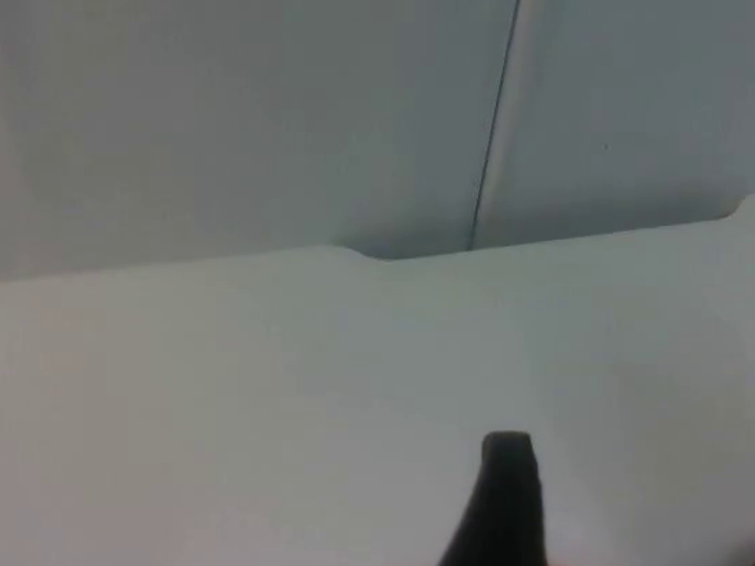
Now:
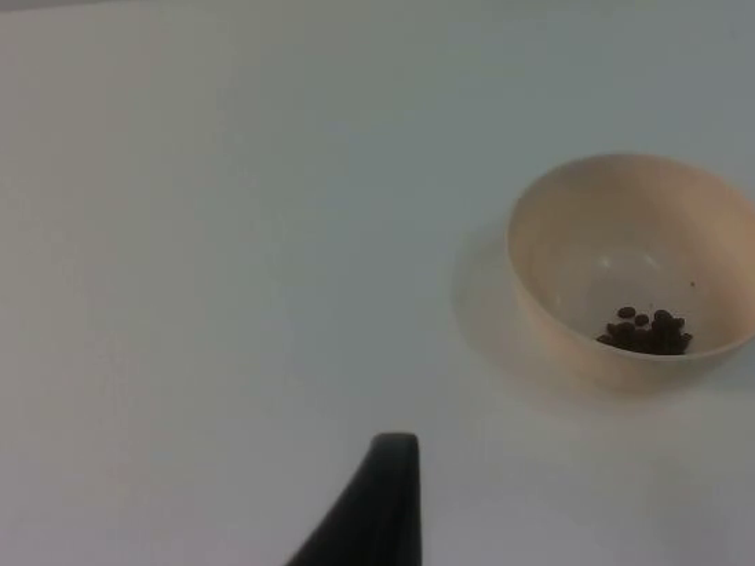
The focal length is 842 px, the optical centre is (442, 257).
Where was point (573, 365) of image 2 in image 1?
out of view
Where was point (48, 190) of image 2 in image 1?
out of view
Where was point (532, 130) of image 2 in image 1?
[415, 470]
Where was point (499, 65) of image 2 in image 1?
[379, 379]
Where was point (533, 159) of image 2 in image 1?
[417, 511]
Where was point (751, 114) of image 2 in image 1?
[631, 442]
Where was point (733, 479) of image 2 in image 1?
out of view
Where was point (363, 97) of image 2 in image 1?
[232, 429]
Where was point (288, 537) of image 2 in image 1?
out of view
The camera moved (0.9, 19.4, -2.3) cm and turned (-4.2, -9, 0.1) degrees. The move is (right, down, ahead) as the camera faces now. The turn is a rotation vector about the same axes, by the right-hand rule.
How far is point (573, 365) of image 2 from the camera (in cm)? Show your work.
Match in image 1: out of view, so can't triangulate
Depth by eye ≈ 44.4 cm
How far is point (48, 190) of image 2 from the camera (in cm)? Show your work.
Match in image 1: out of view, so can't triangulate
Depth by eye ≈ 55.9 cm
